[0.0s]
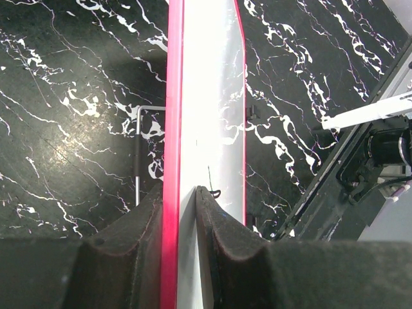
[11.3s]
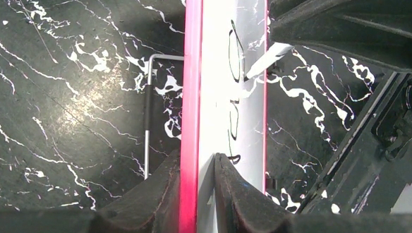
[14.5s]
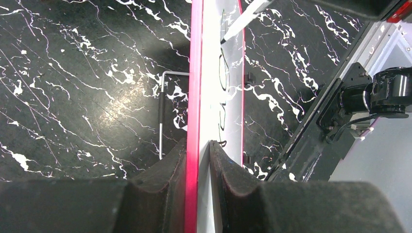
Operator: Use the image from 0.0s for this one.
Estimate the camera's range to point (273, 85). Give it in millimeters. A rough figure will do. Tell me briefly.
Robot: 439 millimetres from the camera.
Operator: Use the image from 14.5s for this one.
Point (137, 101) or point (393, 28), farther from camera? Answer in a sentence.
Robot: It's point (393, 28).
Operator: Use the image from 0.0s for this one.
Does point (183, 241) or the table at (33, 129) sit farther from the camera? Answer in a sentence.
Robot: I'd go with the table at (33, 129).
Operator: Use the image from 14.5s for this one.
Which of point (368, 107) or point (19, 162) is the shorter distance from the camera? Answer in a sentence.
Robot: I'd say point (19, 162).
